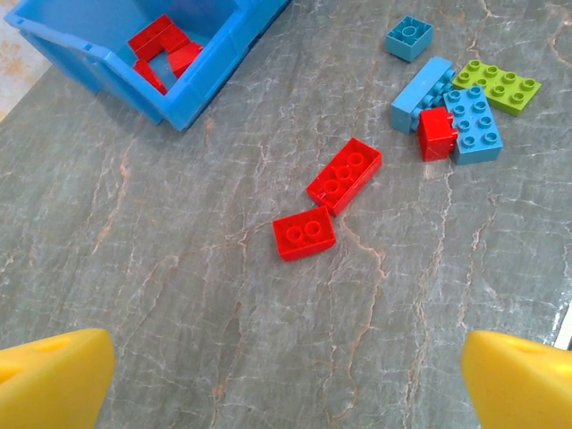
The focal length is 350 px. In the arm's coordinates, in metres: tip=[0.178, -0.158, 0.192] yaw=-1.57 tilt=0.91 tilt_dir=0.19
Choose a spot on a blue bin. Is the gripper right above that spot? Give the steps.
Blue bin: at (84, 57)
Spot straight below the gripper: (351, 366)
Error right in the picture ~ -0.224 m
Error up in the picture ~ 0.275 m
Picture right, in the arm's axes = (cos(yaw), sin(yaw)) = (cos(-1.57), sin(-1.57)) = (0.001, -1.000)
Picture up, in the arm's axes = (-sin(yaw), cos(yaw)) = (1.000, 0.001)
Move = error right * picture right + error up * picture up = -0.224 * (0.001, -1.000) + 0.275 * (1.000, 0.001) = (0.275, 0.224) m
Target = tip + move = (0.178, -0.158) + (0.275, 0.224) = (0.453, 0.066) m
Length of the move = sqrt(0.275**2 + 0.224**2) = 0.355 m
Lined up (within 0.02 m)? 0.355 >= 0.02, so no
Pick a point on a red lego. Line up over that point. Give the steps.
Red lego: at (356, 163)
Spot straight below the gripper: (351, 366)
Error right in the picture ~ 0.020 m
Error up in the picture ~ 0.164 m
Picture right, in the arm's axes = (cos(yaw), sin(yaw)) = (cos(-1.57), sin(-1.57)) = (0.001, -1.000)
Picture up, in the arm's axes = (-sin(yaw), cos(yaw)) = (1.000, 0.001)
Move = error right * picture right + error up * picture up = 0.020 * (0.001, -1.000) + 0.164 * (1.000, 0.001) = (0.164, -0.020) m
Target = tip + move = (0.178, -0.158) + (0.164, -0.020) = (0.342, -0.178) m
Length of the move = sqrt(0.164**2 + (-0.020)**2) = 0.165 m
Lined up before the move (within 0.02 m)? 0.165 >= 0.02, so no
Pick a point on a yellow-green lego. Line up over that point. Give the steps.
Yellow-green lego: at (509, 91)
Spot straight below the gripper: (351, 366)
Error right in the picture ~ 0.155 m
Error up in the picture ~ 0.215 m
Picture right, in the arm's axes = (cos(yaw), sin(yaw)) = (cos(-1.57), sin(-1.57)) = (0.001, -1.000)
Picture up, in the arm's axes = (-sin(yaw), cos(yaw)) = (1.000, 0.001)
Move = error right * picture right + error up * picture up = 0.155 * (0.001, -1.000) + 0.215 * (1.000, 0.001) = (0.215, -0.155) m
Target = tip + move = (0.178, -0.158) + (0.215, -0.155) = (0.393, -0.313) m
Length of the move = sqrt(0.215**2 + (-0.155)**2) = 0.265 m
Lined up before the move (within 0.02 m)? 0.265 >= 0.02, so no
